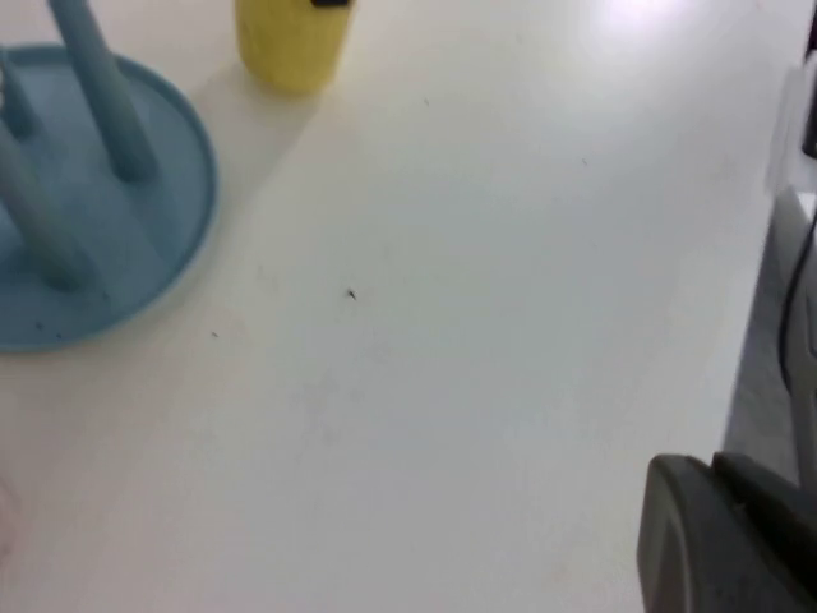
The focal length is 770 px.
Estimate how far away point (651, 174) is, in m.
0.477
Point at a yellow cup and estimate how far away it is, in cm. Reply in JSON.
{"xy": [290, 38], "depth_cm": 42.6}
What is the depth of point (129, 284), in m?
0.410
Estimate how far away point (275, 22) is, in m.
0.419
